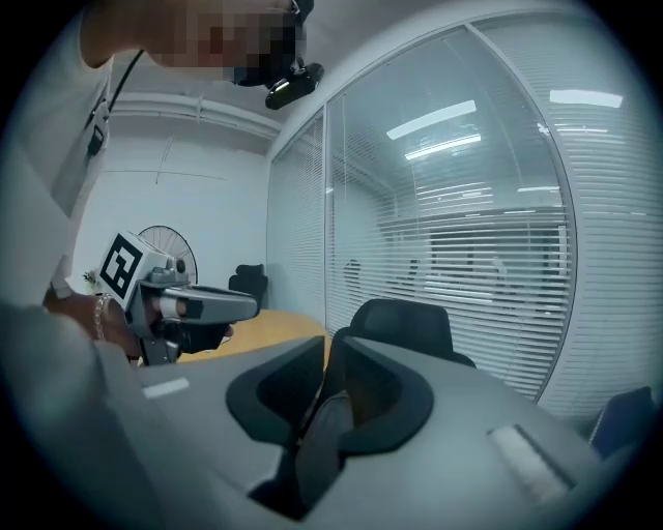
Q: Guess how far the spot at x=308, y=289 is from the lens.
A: 1.07 m
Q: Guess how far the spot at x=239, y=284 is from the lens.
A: 1.65 m
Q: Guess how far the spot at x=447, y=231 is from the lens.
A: 0.46 m
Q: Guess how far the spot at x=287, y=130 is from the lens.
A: 1.38 m
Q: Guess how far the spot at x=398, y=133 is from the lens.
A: 0.56 m
